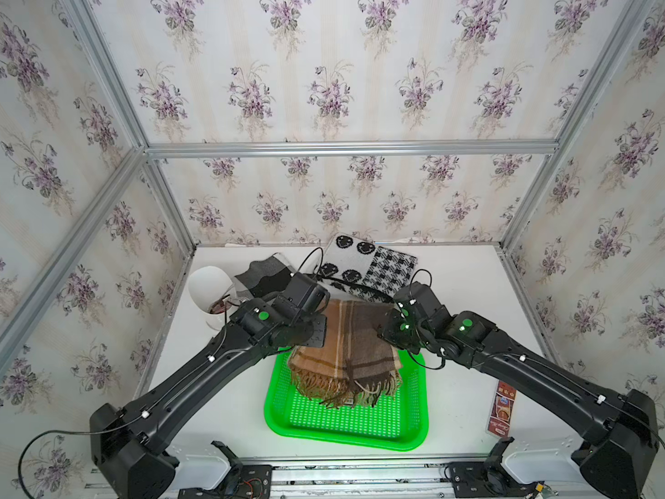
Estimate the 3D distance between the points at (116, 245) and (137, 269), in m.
0.091
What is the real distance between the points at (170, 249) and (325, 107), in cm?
69.8
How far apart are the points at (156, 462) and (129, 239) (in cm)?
72.0
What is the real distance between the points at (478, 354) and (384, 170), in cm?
71.5
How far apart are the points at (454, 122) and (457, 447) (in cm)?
87.0
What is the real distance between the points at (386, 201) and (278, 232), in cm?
41.0
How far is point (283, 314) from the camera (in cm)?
55.8
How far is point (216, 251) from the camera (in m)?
1.242
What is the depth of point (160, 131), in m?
0.937
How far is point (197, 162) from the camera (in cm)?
101.4
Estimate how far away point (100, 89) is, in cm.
80.7
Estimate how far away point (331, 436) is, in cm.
72.7
